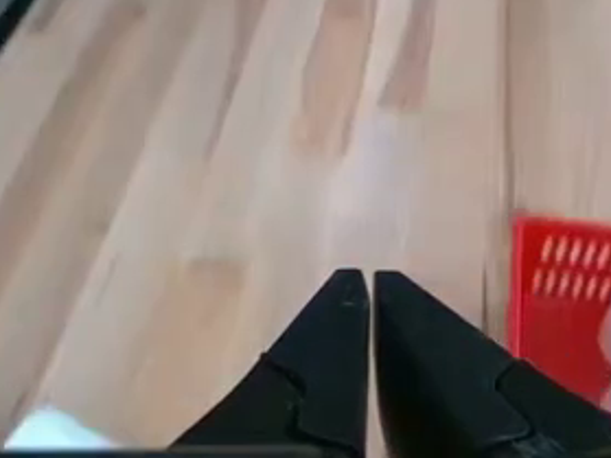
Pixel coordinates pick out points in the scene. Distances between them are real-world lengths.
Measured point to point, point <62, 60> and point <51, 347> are 23 centimetres apart.
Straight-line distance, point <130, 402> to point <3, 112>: 24 centimetres.
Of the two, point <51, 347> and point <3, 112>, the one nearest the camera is point <51, 347>.
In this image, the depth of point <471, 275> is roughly 40 centimetres.
